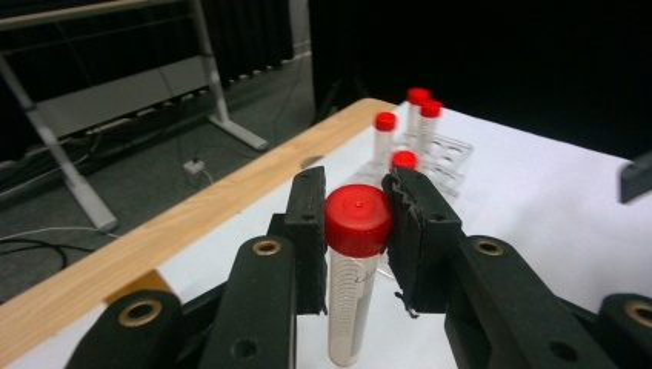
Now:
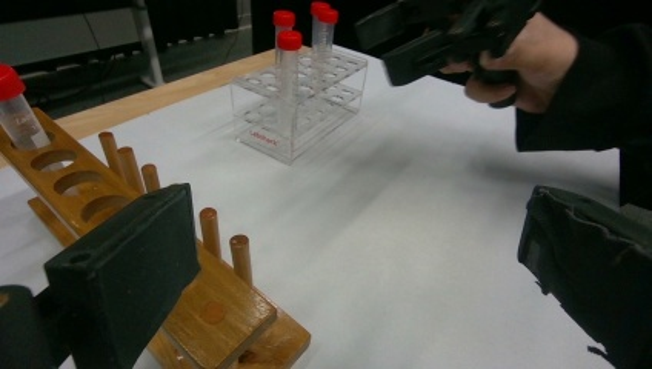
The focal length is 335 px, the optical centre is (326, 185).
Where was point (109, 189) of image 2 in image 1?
out of view
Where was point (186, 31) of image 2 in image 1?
[247, 67]
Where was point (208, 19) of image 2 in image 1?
[266, 53]
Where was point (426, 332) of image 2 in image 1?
out of view
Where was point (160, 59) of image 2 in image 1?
[226, 98]
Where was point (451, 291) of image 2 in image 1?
out of view
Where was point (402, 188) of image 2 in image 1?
hidden
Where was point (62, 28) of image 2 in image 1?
[143, 82]
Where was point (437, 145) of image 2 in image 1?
[562, 238]
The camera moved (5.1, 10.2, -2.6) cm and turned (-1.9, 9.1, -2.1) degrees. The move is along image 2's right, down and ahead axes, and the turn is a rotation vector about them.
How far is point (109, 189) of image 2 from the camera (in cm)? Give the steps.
Match in image 1: out of view, so can't triangulate
Depth ≈ 18.1 cm
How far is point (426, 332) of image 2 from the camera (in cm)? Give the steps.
Match in image 1: out of view, so can't triangulate
Depth ≈ 22.5 cm
